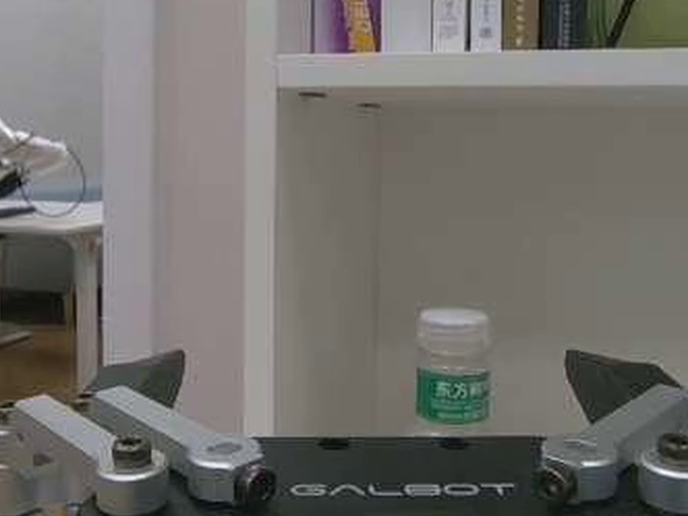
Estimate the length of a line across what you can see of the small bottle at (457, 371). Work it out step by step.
True size ≈ 3.8 cm
Opposite edges: (417, 371), (488, 371)
Size in pixels = 488 - 417 = 71 px
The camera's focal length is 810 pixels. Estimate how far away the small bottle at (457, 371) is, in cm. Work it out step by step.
Distance = focal length * true size / size in pixels = 810 * 3.8 / 71 = 43.4 cm
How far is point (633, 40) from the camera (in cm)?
49.1
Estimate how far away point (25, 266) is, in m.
4.369
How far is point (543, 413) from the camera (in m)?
0.633
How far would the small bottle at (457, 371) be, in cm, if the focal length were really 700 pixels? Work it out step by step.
Distance = focal length * true size / size in pixels = 700 * 3.8 / 71 = 37.5 cm
